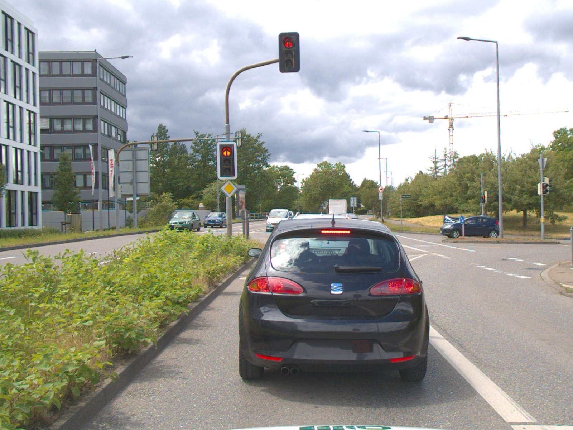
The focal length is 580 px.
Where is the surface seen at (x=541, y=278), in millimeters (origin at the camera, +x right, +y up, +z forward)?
(6068, -1443, 13493)

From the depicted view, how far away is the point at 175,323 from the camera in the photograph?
7.34 metres

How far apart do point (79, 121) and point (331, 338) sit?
74.8m

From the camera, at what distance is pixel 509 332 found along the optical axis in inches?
295

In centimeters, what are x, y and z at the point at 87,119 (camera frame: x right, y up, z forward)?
(-2473, 1138, 7341)

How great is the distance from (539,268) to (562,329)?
9.00 metres

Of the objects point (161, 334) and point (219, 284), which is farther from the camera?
point (219, 284)

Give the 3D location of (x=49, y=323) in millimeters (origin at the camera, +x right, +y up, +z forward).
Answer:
(-2557, -1120, 6391)

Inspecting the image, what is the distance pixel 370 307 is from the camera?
4718 millimetres

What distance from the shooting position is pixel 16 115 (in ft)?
167

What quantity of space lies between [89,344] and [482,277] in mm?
10715

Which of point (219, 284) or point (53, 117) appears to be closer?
point (219, 284)

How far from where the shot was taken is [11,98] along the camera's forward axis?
164 ft

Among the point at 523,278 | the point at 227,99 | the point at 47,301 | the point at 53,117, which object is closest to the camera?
the point at 47,301

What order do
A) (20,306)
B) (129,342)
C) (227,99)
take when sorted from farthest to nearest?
(227,99) > (20,306) > (129,342)

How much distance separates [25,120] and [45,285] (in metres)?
50.3

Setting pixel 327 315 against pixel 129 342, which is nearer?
pixel 327 315

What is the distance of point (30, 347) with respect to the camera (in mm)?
5068

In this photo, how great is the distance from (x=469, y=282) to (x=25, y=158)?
158 ft

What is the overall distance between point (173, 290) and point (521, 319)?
16.7ft

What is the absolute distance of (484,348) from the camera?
263 inches

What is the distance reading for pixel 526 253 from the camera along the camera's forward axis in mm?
21216

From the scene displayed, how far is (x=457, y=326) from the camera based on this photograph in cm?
788
